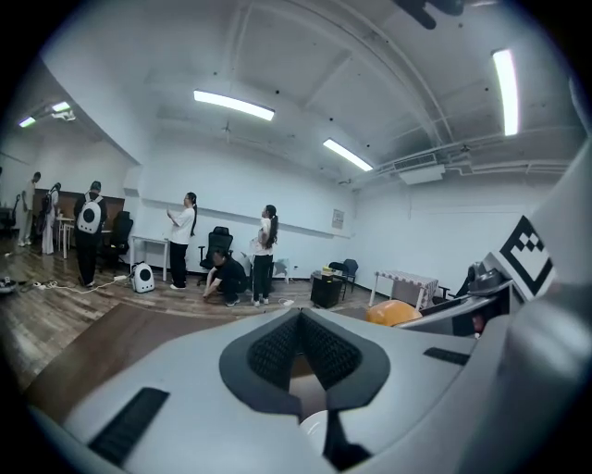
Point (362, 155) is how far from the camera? Depth: 125.0 in.
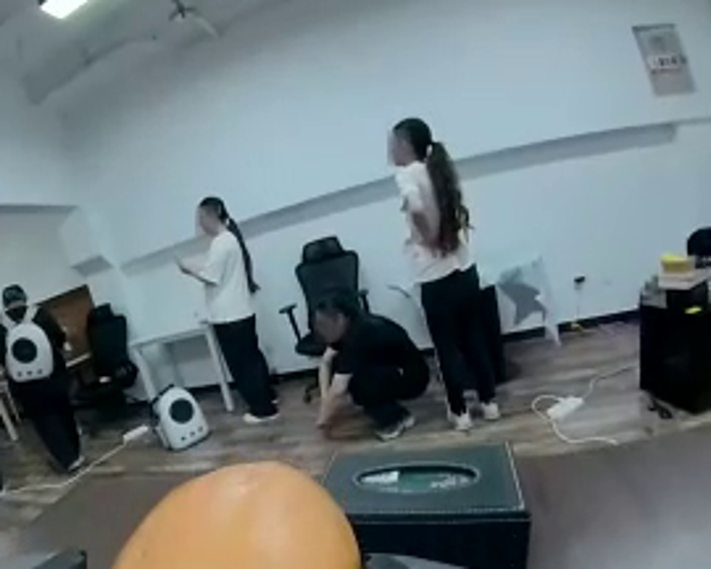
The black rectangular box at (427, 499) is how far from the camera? Depth: 13.9 in.
